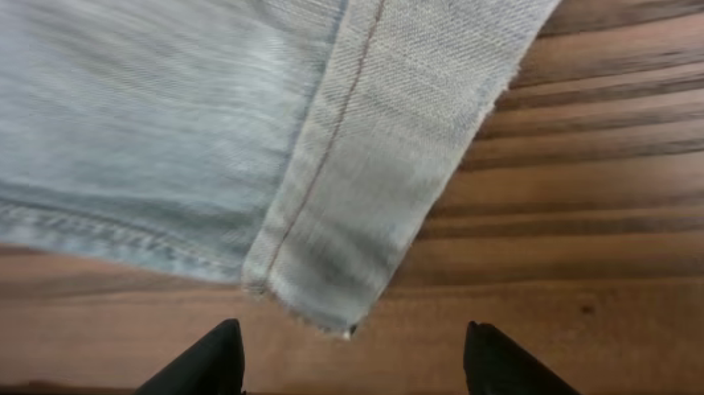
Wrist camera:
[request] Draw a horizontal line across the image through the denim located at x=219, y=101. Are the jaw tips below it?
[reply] Yes.
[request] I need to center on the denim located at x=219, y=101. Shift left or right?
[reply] Left for the denim located at x=219, y=101.
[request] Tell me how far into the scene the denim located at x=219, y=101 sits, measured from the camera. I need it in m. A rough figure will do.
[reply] 0.09m, roughly.
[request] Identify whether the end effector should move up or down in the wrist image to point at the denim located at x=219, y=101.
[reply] Camera frame says up.
